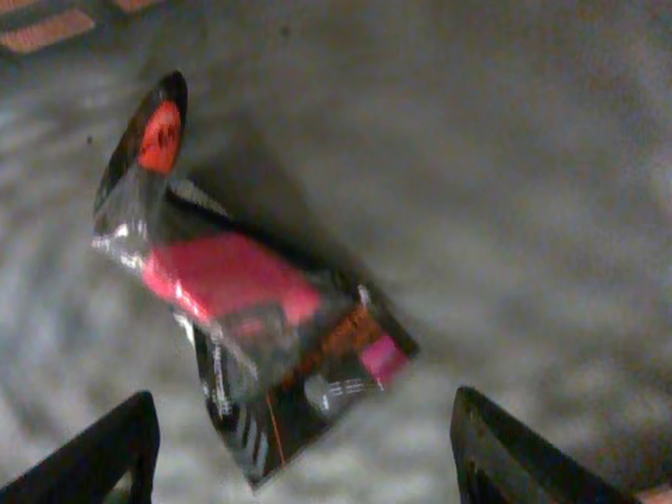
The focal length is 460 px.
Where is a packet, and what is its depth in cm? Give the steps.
Pixel: (304, 347)
Endpoints: (111, 159), (337, 419)
Apparent size = √((337 − 111)² + (419 − 159)²) = 344 px
True size ≈ 11.8 cm
Depth = focal length × true size ÷ apparent size = 460 × 11.8 ÷ 344 = 15.8 cm
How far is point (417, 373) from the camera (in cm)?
18.4
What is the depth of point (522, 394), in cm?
18.6
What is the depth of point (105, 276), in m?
0.174
